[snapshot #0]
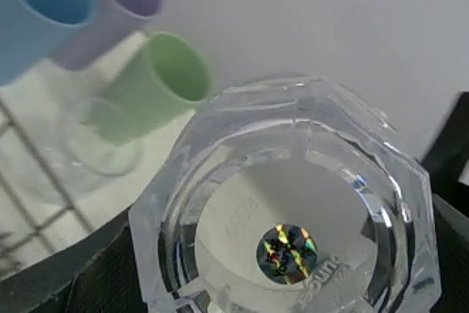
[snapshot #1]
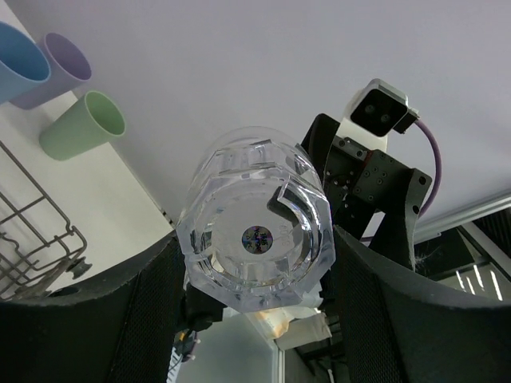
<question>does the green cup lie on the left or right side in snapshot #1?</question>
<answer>left</answer>
